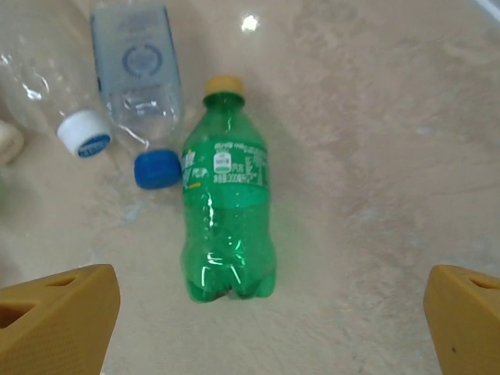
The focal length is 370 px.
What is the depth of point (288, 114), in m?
0.320
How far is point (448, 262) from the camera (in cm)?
28.6
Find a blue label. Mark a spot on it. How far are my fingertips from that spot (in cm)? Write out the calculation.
Where the fingertips would meet: at (271, 282), depth ≈ 9.4 cm
Blue label: at (97, 143), depth ≈ 25.9 cm
Ahead = object depth - fingertip depth = 25.9 - 9.4 = 16.5 cm
Right of the fingertips ≈ -12.3 cm
Down from the fingertips ≈ -3.9 cm
Distance = √(ahead² + right² + down²) = √(16.5² + (-12.3)² + (-3.9)²) = 20.9 cm
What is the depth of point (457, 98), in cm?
34.5
